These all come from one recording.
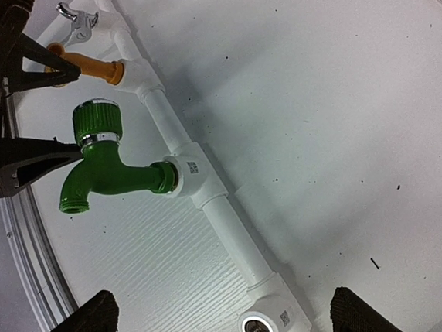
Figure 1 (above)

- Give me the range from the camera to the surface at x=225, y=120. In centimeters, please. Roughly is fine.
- 29 cm.
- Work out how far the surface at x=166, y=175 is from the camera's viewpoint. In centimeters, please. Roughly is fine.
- 22 cm.
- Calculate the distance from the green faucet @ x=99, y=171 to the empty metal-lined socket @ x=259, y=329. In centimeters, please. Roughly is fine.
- 17 cm.
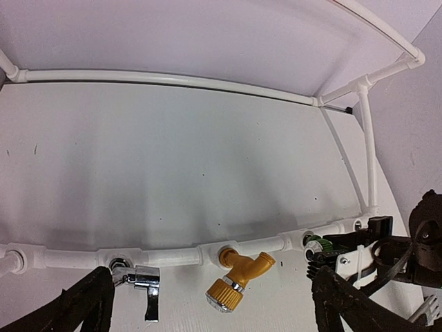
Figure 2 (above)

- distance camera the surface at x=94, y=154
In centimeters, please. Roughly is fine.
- 39 cm.
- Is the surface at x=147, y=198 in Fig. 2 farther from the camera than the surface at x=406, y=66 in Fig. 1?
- Yes.
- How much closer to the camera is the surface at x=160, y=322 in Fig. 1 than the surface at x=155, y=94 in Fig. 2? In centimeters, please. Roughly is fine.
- 26 cm.
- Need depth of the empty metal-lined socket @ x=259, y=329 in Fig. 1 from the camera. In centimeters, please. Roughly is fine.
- 18 cm.
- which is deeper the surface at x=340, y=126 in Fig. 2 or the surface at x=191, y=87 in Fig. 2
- The surface at x=340, y=126 in Fig. 2.
